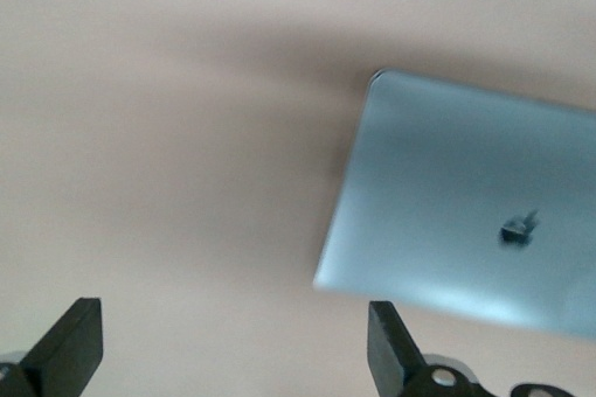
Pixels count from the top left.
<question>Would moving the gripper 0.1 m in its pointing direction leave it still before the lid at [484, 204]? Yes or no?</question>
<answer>Yes.</answer>
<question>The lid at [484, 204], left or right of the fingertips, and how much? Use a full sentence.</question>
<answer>To line the gripper up with the lid at [484, 204], it needs to move 19.4 cm to the right.</answer>
